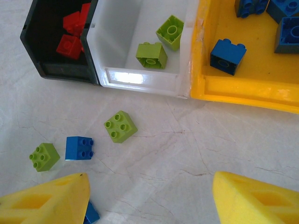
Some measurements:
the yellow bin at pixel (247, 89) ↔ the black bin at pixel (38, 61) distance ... 28.8 cm.
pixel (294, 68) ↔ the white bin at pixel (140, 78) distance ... 16.9 cm.
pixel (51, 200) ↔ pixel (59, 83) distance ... 29.6 cm.
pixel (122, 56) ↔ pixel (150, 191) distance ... 18.9 cm.
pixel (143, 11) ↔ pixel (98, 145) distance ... 21.6 cm.
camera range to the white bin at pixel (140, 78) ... 21.8 cm.
